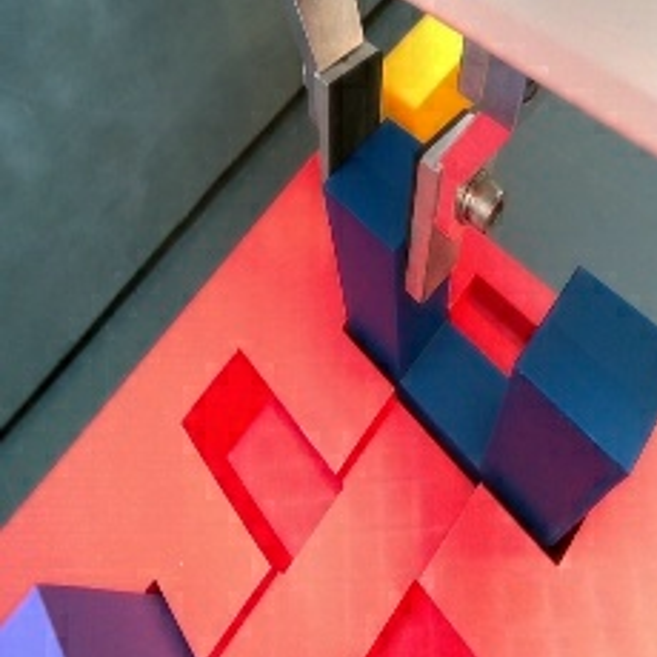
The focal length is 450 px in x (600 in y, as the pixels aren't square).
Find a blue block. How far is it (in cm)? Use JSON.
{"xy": [589, 389], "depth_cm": 10.8}
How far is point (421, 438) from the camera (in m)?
0.179
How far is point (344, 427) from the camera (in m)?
0.175
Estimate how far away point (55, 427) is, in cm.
26.3
